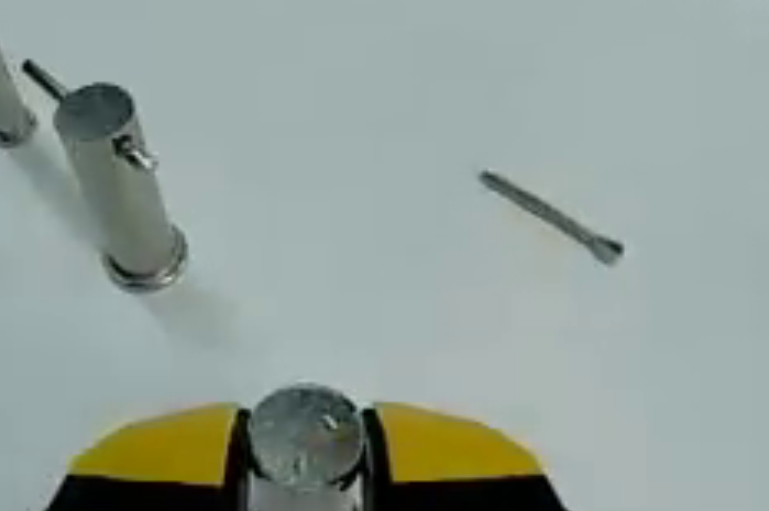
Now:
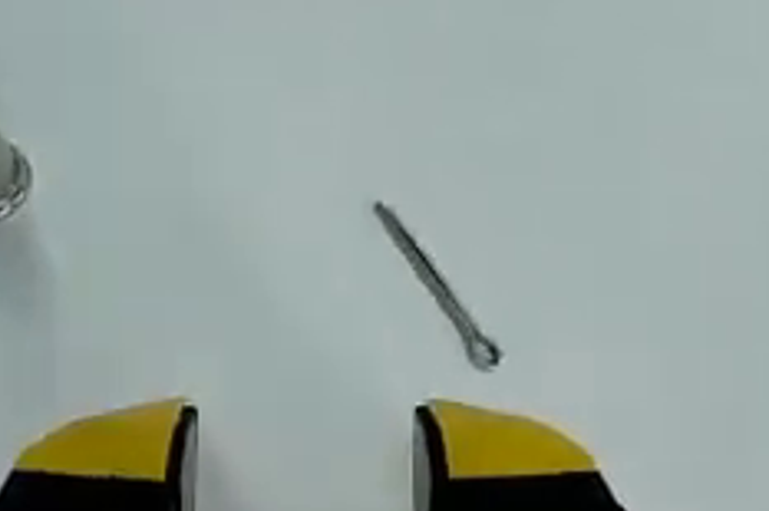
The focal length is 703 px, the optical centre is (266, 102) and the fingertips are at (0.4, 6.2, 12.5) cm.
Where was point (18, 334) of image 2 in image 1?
[229, 369]
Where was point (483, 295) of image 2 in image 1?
[585, 212]
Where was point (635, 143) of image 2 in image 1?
[636, 81]
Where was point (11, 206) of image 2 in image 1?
[173, 271]
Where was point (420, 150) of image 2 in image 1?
[482, 123]
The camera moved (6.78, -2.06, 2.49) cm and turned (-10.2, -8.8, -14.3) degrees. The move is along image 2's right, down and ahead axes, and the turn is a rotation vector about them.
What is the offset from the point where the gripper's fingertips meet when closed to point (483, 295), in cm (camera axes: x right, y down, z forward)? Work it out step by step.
In image 1: (585, 212)
Lens distortion: too large to triangulate
Depth by eye ≈ 16.9 cm
Right of the camera ≈ 5.6 cm
Down from the camera ≈ 4.9 cm
Offset = (right, down, depth) - fingertips = (5.6, 4.9, 16.9) - (0.4, 6.2, 12.5) = (5.2, -1.3, 4.4) cm
Between the fingers? no
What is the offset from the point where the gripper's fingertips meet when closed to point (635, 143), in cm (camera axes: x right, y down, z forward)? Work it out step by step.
In image 1: (636, 81)
Lens distortion: too large to triangulate
Depth by eye ≈ 19.4 cm
Right of the camera ≈ 11.3 cm
Down from the camera ≈ 1.3 cm
Offset = (right, down, depth) - fingertips = (11.3, 1.3, 19.4) - (0.4, 6.2, 12.5) = (10.9, -4.9, 6.9) cm
Between the fingers? no
